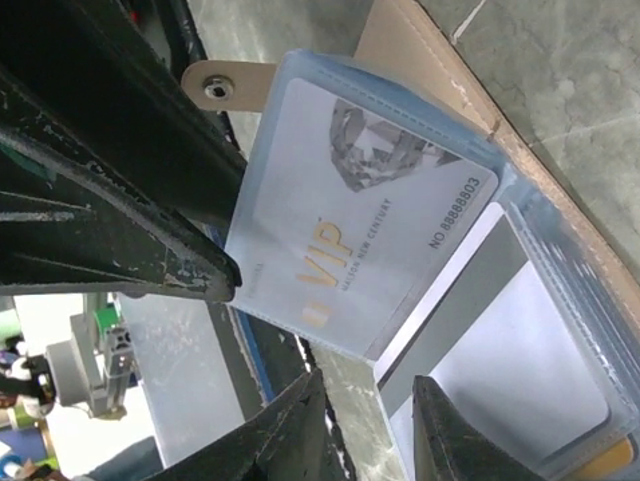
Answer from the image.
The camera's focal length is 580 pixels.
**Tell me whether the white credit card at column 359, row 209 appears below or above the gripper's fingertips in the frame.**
above

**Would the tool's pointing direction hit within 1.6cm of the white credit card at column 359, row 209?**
no

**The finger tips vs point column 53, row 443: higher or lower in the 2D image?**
higher

